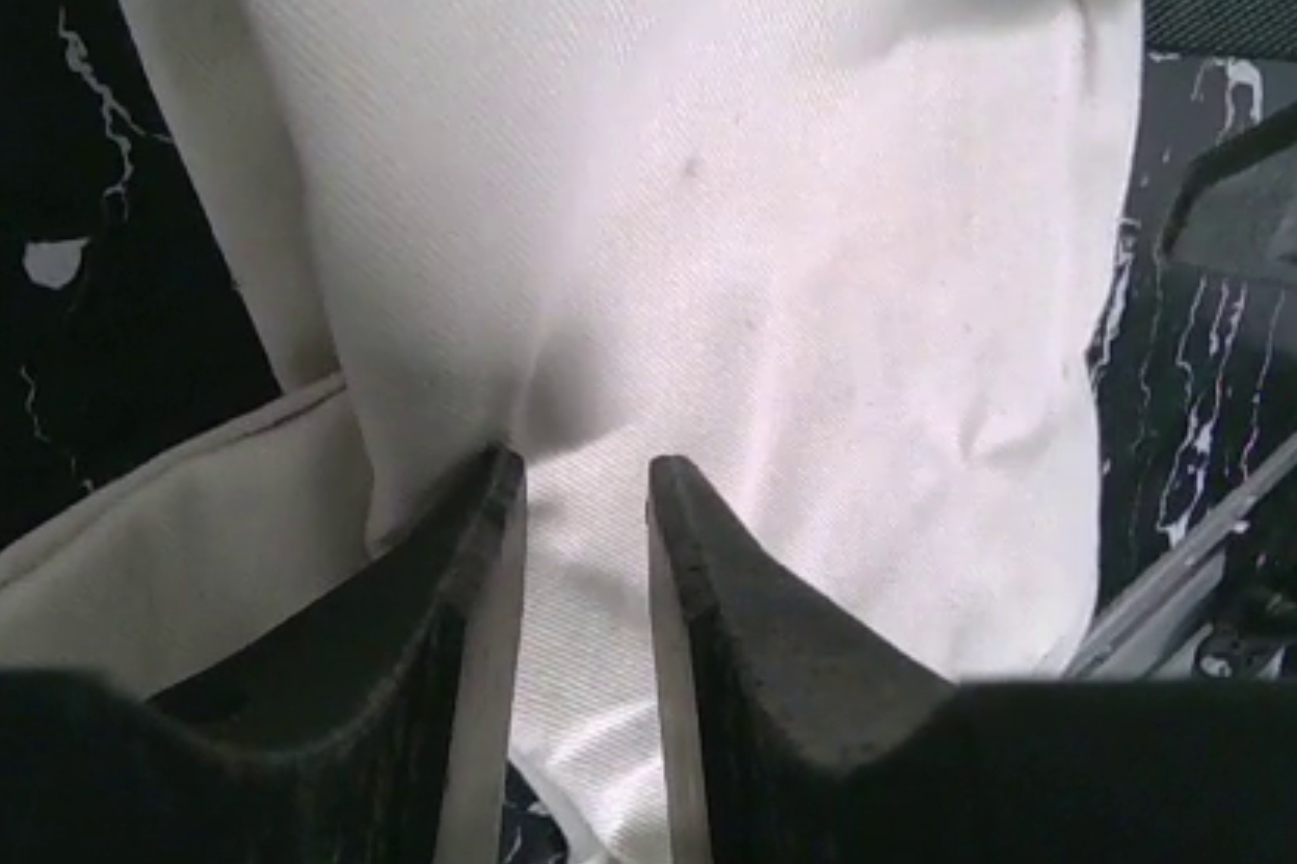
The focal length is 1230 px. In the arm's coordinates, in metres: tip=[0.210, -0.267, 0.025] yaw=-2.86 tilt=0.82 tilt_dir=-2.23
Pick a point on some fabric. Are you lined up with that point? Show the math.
Fabric: at (752, 198)
Going straight down, the gripper lands at: (558, 465)
Gap right in the image: about 0.031 m
Gap up in the image: about 0.028 m
Image right, in the arm's axes = (cos(yaw), sin(yaw)) = (cos(-2.86), sin(-2.86)) = (-0.961, -0.278)
Image up, in the arm's axes = (-sin(yaw), cos(yaw)) = (0.278, -0.961)
Move = gap right * image right + gap up * image up = 0.031 * (-0.961, -0.278) + 0.028 * (0.278, -0.961) = (-0.022, -0.036) m
Goal = tip + move = (0.210, -0.267) + (-0.022, -0.036) = (0.188, -0.303) m
Length of the move = sqrt((-0.022)^2 + (-0.036)^2) = 0.042 m
Lined up (within 0.02 m)? 0.042 >= 0.02, so no
